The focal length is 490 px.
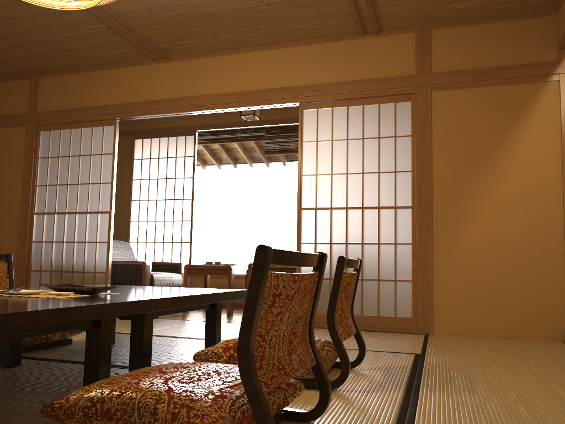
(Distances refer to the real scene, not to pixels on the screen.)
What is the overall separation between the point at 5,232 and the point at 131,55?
2.30 m

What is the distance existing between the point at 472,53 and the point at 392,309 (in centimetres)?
406

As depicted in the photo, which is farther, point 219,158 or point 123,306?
point 219,158

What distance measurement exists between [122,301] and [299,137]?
9.24 feet

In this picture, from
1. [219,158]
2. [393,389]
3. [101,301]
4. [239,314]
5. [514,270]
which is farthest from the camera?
[219,158]

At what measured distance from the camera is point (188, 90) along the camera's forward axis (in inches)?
183

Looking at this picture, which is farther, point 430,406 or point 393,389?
point 393,389

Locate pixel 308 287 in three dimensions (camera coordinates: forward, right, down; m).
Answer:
(1.45, 0.08, 0.20)

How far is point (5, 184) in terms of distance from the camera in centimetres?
524

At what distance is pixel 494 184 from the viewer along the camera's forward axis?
3.75 m

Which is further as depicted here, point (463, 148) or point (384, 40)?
point (384, 40)

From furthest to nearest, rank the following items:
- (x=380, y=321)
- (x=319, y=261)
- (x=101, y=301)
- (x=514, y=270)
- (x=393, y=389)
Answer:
(x=380, y=321) > (x=514, y=270) > (x=393, y=389) > (x=101, y=301) > (x=319, y=261)

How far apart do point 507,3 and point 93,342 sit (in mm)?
3678

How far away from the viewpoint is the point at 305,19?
398 centimetres

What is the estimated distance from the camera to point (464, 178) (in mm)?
3819

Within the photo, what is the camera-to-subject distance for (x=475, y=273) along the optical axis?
3.73m

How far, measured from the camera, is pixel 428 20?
395 centimetres

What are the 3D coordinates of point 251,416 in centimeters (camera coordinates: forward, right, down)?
(132, -8, 53)

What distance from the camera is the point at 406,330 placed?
3861 millimetres

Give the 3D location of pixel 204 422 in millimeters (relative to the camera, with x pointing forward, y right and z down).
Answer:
(1190, -190, 488)

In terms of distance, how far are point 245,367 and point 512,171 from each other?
3.23 m

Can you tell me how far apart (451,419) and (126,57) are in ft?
14.4

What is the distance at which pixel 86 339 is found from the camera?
6.00 feet
